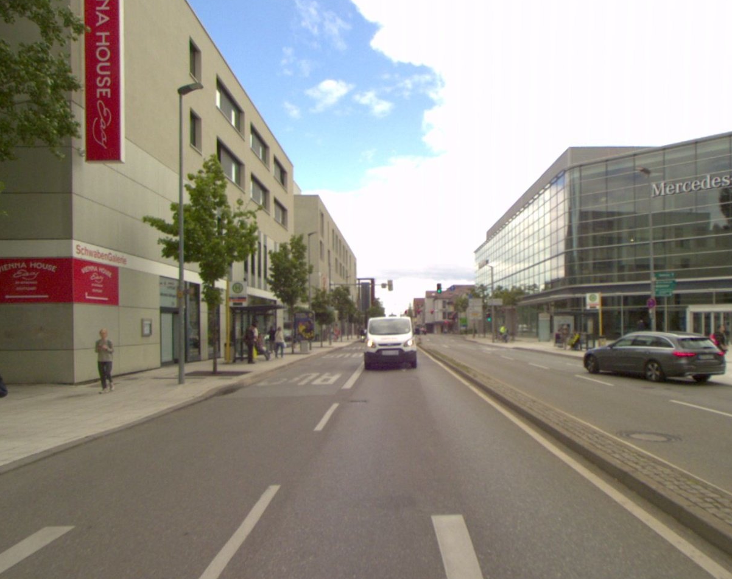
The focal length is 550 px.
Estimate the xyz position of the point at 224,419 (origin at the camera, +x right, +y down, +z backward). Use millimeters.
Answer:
(-2830, 2523, -10603)

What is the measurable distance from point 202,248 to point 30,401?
6.73 m

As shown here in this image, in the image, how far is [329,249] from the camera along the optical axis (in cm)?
6898

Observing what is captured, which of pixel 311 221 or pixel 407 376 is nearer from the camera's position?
pixel 407 376

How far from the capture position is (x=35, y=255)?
1503 cm

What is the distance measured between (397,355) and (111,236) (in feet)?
34.0

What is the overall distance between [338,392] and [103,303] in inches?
298

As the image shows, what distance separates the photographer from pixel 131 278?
18.2 metres

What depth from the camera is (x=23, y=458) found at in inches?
296

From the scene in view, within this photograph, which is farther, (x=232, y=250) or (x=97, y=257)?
(x=232, y=250)

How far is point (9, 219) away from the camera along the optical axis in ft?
49.4

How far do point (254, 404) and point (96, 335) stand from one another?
6394 mm

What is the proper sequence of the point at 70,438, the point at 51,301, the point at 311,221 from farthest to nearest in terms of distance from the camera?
the point at 311,221, the point at 51,301, the point at 70,438

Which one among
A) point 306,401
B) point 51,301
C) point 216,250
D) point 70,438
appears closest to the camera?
point 70,438

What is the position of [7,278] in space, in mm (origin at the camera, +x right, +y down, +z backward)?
(-9599, -248, -15015)

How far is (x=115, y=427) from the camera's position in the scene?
32.4ft

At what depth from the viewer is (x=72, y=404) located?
1267 centimetres

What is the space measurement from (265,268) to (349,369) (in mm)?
16260

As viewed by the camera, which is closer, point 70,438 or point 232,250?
point 70,438

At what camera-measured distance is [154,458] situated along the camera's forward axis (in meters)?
7.49

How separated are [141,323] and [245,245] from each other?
455cm

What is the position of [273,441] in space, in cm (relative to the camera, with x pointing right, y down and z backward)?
(-148, 232, -833)

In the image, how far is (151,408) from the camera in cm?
1195
